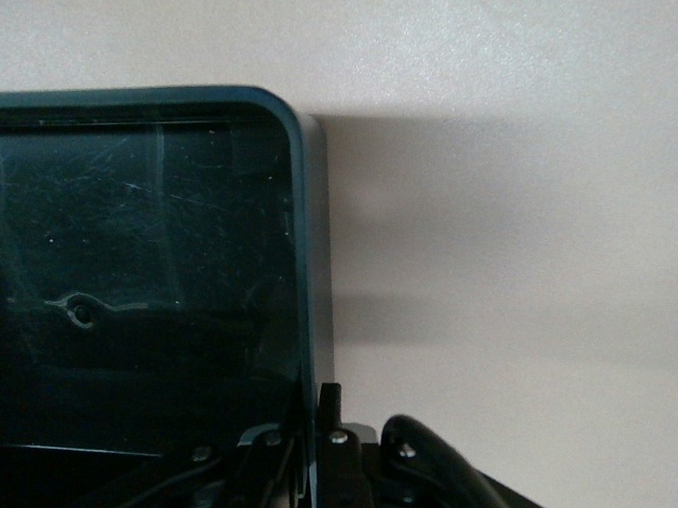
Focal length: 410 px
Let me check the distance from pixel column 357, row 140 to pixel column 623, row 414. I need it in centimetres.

Roughly 22 cm in a straight line.

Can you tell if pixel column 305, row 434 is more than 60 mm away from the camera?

yes

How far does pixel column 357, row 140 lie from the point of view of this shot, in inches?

About 8 in.

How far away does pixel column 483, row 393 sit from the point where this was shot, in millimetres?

Depth: 246 mm.

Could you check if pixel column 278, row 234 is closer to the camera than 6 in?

no

